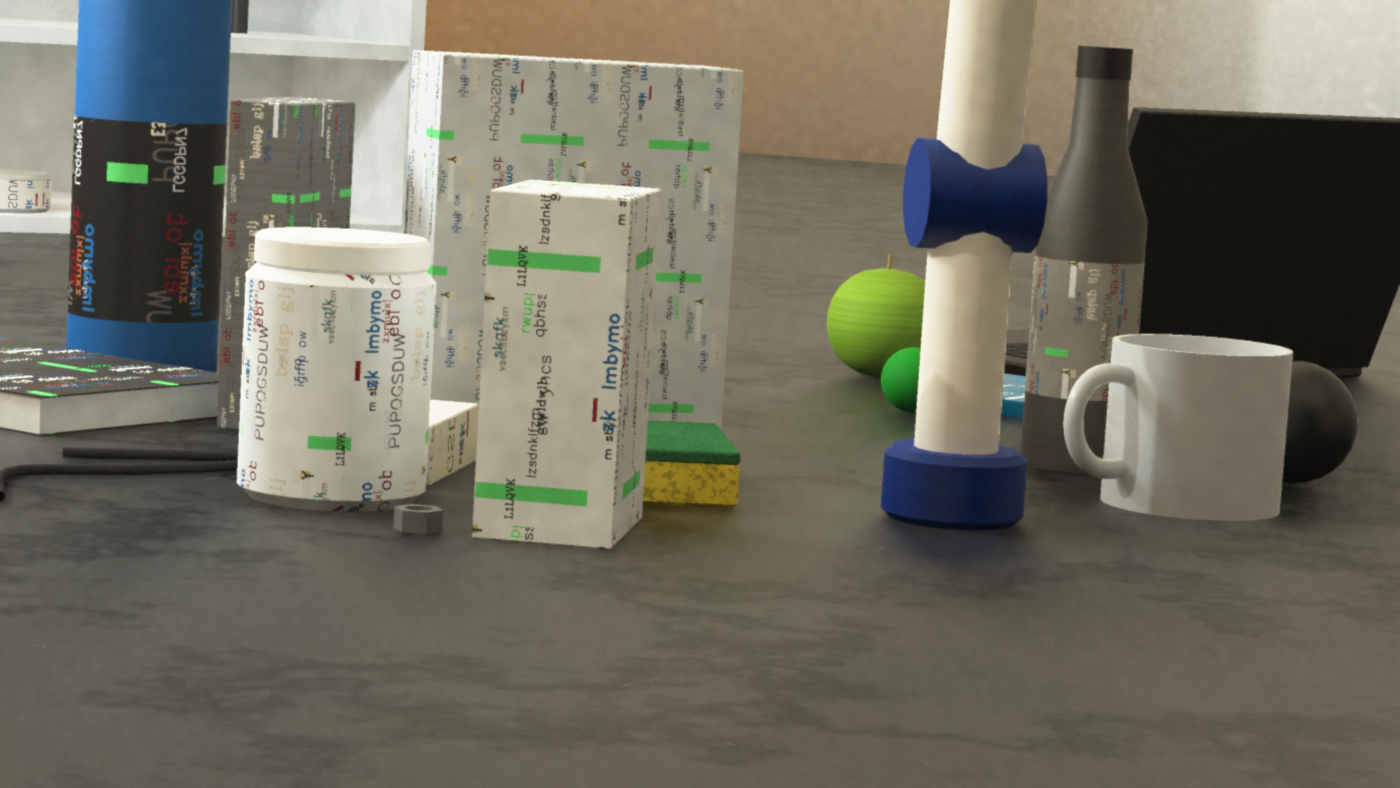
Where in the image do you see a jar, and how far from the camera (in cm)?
[336,369], 144.7 cm

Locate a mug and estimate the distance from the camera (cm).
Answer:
(1188,426), 159.0 cm

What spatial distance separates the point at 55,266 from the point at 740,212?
1.305 meters

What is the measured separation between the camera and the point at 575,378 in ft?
4.582

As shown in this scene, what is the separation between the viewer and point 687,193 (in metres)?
1.703

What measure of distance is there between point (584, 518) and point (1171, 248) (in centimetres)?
83.6

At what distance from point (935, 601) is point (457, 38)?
412.3cm

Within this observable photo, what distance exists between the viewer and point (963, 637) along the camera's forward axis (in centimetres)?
125.4

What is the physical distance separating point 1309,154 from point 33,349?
881mm

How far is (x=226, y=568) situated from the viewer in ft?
4.281

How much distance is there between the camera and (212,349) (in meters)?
1.864

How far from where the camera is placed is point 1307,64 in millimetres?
4938

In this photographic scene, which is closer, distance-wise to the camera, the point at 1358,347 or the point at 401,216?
the point at 1358,347

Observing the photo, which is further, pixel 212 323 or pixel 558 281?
pixel 212 323

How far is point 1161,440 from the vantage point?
1595mm

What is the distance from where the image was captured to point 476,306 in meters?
1.671

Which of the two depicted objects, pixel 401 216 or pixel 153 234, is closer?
pixel 153 234

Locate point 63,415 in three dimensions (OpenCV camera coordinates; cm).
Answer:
(-33.1, 1.1, 165.0)

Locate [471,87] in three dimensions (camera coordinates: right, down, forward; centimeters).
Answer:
(-11.9, -16.0, 165.4)
